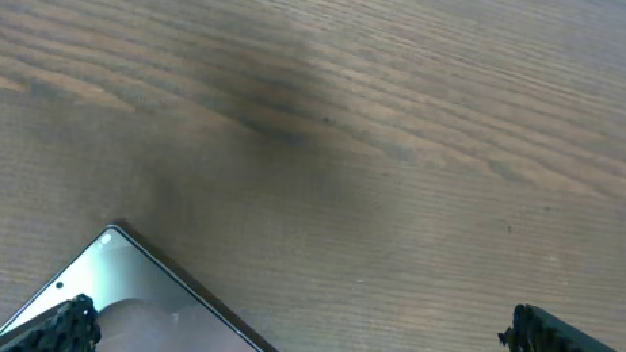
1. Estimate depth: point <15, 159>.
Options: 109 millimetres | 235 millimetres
235 millimetres
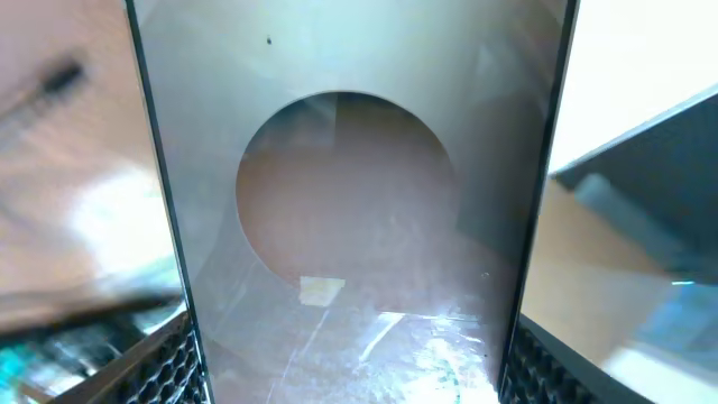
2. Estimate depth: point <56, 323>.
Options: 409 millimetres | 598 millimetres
409 millimetres
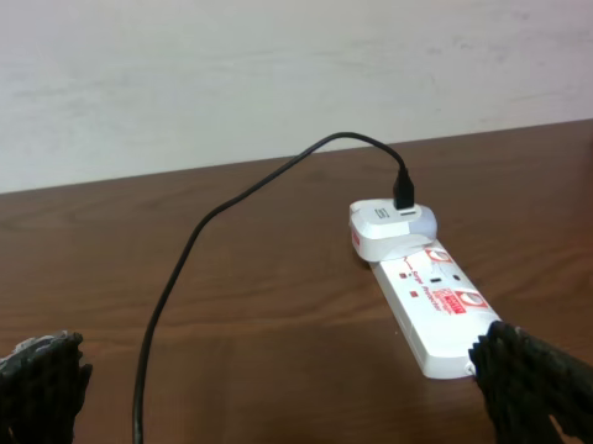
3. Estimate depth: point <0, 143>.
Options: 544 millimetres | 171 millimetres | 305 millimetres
544 millimetres
